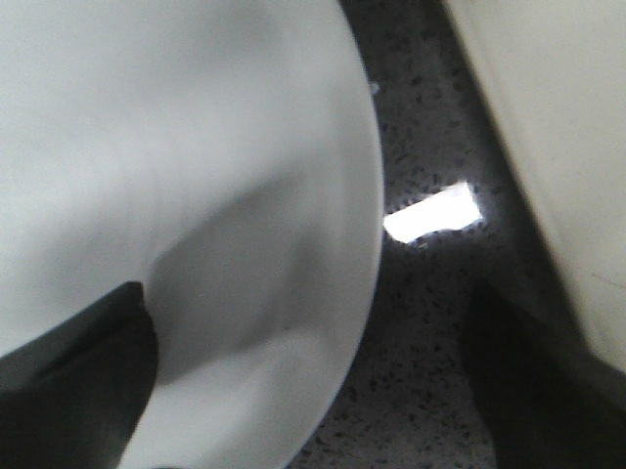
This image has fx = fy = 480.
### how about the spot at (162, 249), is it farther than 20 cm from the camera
No

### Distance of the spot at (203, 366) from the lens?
~12.5 cm

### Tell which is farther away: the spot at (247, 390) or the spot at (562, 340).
The spot at (247, 390)

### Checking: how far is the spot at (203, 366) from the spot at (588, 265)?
~9.9 cm

